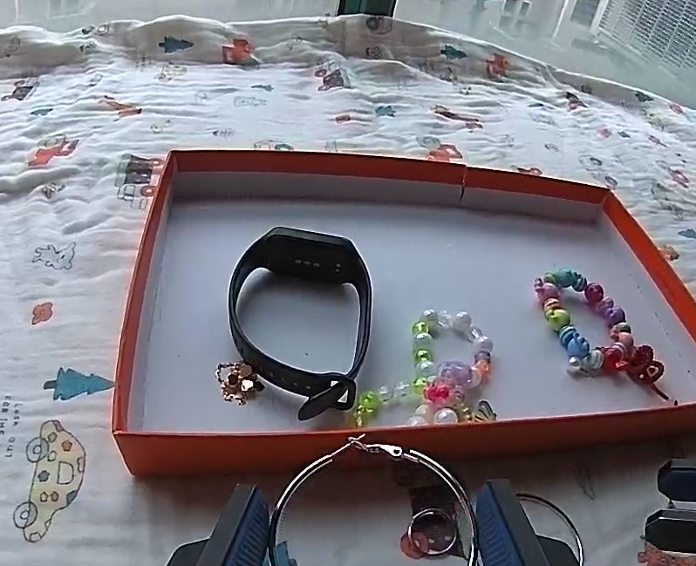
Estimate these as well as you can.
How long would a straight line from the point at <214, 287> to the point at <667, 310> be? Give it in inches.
roughly 10.5 inches
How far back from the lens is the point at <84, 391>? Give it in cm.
Looks like 20.4 centimeters.
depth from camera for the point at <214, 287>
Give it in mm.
Roughly 258 millimeters.
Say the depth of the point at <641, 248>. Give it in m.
Depth: 0.320 meters.
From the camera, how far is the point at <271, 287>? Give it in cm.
Somewhere near 26.4 centimeters.
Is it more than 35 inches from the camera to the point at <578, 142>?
No.
